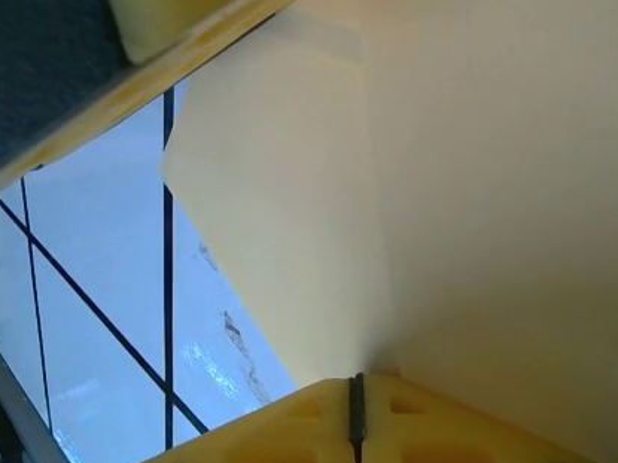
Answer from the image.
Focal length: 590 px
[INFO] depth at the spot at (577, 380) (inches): 2.7
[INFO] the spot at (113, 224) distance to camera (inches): 6.2
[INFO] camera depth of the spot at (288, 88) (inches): 3.6
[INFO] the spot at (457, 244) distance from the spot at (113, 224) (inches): 4.3
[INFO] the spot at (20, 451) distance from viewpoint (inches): 12.9
